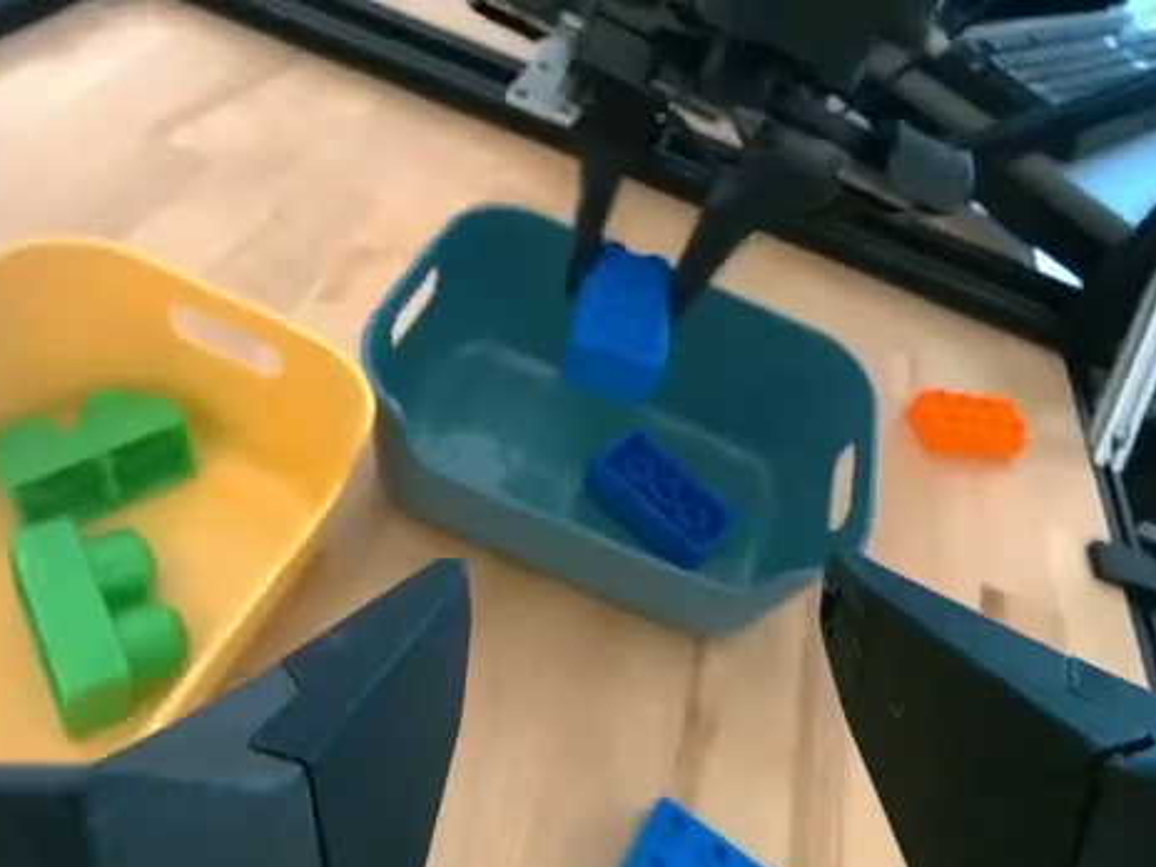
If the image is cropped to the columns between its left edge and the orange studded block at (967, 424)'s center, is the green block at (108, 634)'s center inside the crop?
yes
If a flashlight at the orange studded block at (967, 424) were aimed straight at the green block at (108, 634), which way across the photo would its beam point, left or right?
left
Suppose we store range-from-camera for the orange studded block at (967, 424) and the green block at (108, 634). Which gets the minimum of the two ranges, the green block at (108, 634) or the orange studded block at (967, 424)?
the green block
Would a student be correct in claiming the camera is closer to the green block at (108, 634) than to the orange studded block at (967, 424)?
yes
